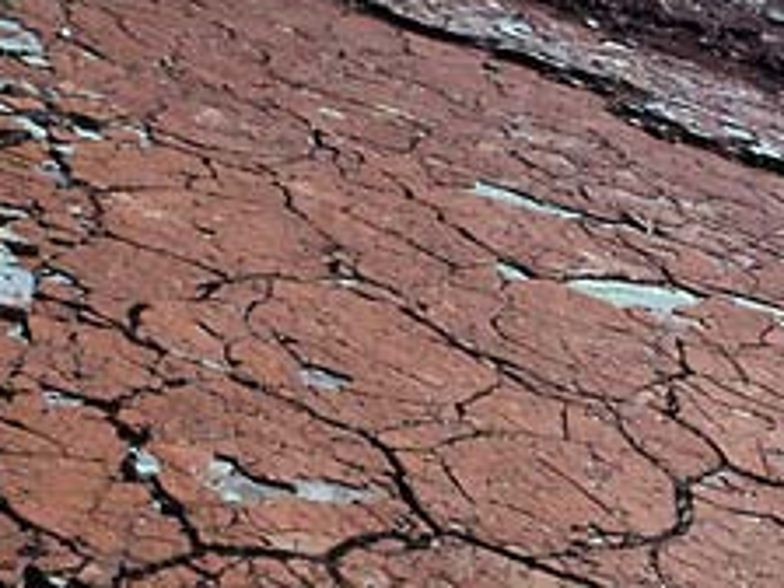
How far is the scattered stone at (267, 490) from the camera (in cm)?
173.2
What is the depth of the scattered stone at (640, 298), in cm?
267.6
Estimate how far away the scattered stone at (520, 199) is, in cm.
298.0
